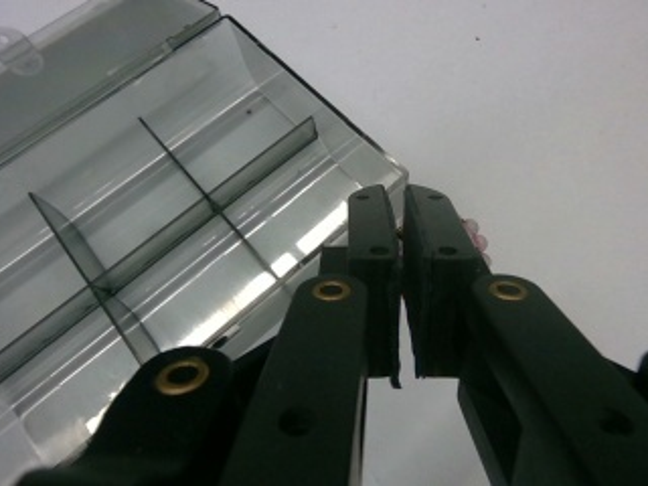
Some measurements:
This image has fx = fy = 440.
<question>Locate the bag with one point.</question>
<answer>I can't find the bag in this picture.</answer>
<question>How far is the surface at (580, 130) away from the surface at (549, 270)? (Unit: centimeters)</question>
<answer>approx. 7.8 cm</answer>
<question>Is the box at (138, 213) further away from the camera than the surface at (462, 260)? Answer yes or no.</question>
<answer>yes</answer>
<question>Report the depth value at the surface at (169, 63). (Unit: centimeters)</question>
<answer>approx. 20.7 cm</answer>
